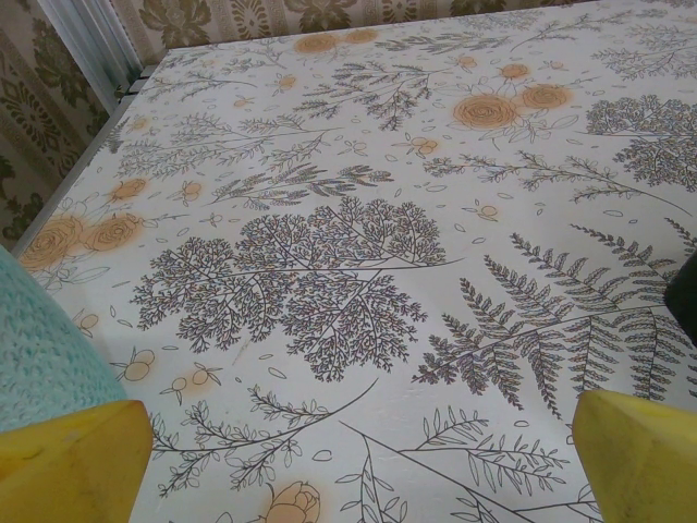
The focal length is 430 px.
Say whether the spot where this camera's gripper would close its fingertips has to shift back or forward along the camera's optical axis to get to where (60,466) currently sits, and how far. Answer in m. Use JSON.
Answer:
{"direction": "back", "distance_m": 0.025}

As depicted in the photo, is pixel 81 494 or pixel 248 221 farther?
pixel 248 221

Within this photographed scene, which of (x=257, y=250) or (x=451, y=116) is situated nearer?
(x=257, y=250)

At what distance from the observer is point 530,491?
136mm

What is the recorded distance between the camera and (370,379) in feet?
0.551

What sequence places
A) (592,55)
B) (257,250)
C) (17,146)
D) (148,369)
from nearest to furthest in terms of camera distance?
(148,369)
(257,250)
(592,55)
(17,146)

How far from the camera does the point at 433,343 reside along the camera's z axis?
174 mm

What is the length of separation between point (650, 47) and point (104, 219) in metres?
0.388

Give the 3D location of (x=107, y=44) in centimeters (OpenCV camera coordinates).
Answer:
(-23.9, -21.3, 40.9)

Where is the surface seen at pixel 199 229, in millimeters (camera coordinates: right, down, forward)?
(-86, -18, 238)

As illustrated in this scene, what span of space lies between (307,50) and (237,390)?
1.014 feet

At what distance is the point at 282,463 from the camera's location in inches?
5.96

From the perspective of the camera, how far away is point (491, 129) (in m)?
0.263

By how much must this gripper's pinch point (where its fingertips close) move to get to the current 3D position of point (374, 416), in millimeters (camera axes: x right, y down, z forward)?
(6, 23, 65)

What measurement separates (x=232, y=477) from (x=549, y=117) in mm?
262

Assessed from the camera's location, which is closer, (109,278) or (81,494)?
(81,494)

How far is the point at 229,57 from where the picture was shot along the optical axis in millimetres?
382

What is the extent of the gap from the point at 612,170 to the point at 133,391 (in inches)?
10.18

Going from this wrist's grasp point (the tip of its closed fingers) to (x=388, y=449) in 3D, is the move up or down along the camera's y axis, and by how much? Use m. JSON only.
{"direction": "down", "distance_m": 0.032}

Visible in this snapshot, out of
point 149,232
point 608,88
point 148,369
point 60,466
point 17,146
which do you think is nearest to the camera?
point 60,466

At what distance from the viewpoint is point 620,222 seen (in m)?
0.202

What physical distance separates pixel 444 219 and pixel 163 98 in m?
0.265

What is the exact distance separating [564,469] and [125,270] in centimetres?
21.9

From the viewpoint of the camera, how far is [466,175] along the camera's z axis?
0.237 meters

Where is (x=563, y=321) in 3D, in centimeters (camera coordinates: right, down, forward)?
(8.7, 2.4, 17.3)

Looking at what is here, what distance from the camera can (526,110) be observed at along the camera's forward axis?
0.888 feet

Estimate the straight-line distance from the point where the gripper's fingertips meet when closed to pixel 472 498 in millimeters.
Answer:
71
